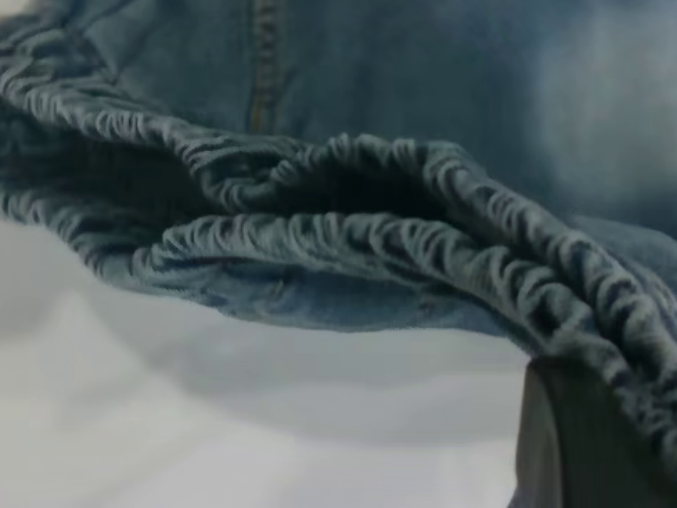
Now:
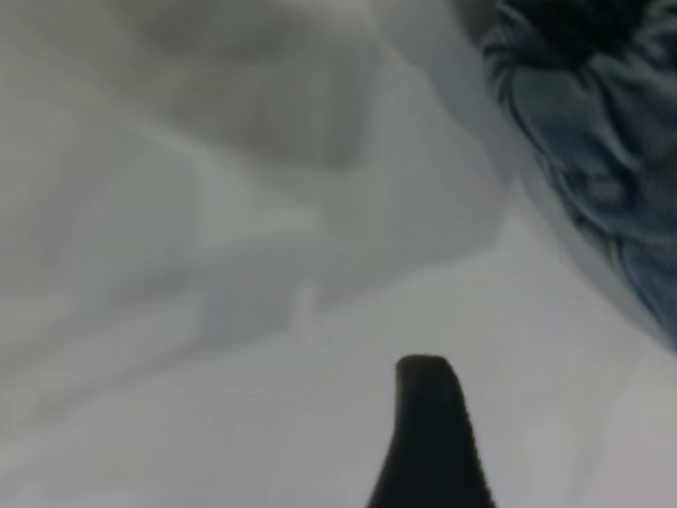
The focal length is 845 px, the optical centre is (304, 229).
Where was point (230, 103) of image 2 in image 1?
out of view
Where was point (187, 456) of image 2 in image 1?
out of view
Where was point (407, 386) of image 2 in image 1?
on the gripper
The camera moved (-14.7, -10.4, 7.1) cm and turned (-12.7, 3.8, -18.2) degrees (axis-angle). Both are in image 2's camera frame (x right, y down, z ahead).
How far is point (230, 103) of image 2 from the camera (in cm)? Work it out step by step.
Match in image 1: out of view, so can't triangulate
Depth by eye ≈ 16.5 cm
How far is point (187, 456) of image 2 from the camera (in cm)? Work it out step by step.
Match in image 1: out of view, so can't triangulate
Depth by eye ≈ 20.5 cm
